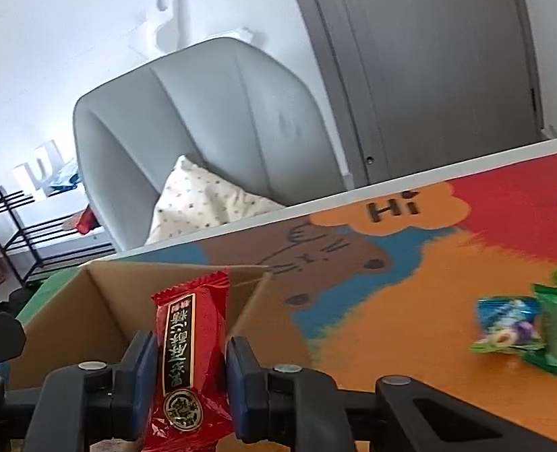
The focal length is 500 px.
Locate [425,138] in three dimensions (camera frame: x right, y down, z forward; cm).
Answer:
(60.4, -35.0, 197.3)

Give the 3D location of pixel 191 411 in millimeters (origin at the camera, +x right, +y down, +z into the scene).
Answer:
(-20, 46, 118)

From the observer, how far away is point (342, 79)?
187.8 cm

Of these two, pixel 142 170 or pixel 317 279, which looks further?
pixel 142 170

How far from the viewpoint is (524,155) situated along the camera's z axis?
509 millimetres

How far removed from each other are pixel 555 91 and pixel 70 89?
1.947 metres

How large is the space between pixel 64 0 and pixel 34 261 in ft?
4.330

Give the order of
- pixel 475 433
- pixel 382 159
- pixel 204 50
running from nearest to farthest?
pixel 475 433 < pixel 204 50 < pixel 382 159

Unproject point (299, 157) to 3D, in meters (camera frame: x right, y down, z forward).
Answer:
(0.042, -0.132, 0.968)

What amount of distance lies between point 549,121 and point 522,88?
16.9cm

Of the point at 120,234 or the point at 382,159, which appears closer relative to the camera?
the point at 120,234

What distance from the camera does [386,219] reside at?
488mm

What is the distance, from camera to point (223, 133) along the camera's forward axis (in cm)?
96.2

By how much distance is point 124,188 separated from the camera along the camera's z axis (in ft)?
2.779

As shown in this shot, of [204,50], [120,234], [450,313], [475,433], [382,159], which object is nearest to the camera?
[475,433]

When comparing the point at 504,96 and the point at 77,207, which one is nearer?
the point at 504,96

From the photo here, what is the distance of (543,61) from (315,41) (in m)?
0.902

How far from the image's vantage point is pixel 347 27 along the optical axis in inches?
69.79

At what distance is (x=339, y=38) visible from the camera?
1.796 m

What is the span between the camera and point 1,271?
7.751ft

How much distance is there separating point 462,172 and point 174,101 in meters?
0.606

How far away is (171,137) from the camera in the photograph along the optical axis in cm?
92.7

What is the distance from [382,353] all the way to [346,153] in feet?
5.712
